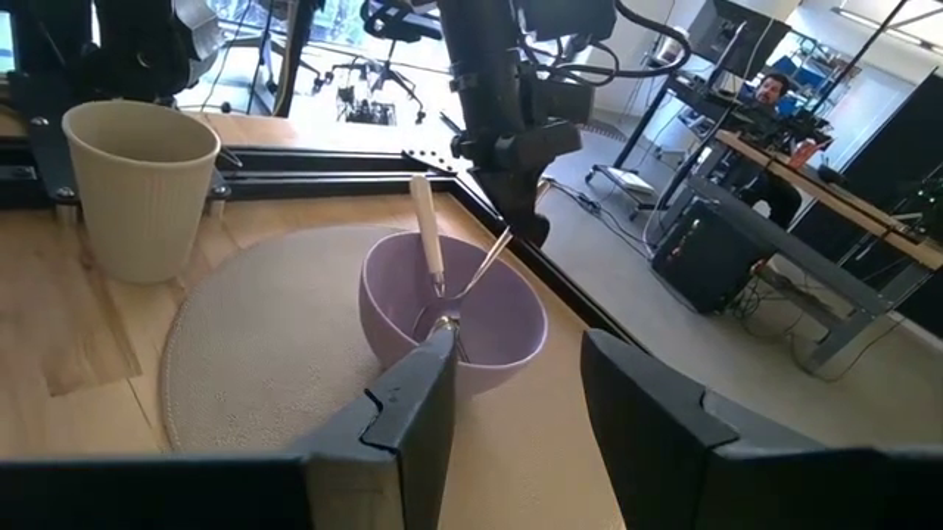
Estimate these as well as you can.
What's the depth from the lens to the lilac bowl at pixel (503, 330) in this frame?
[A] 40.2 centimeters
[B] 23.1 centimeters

[A]

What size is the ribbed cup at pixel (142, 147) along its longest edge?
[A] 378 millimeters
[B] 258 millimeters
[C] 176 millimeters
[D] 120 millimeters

[D]

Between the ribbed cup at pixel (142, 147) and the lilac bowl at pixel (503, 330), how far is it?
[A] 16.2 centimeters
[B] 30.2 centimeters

[B]

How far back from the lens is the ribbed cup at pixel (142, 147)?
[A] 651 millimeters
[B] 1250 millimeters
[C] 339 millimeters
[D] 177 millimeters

[C]

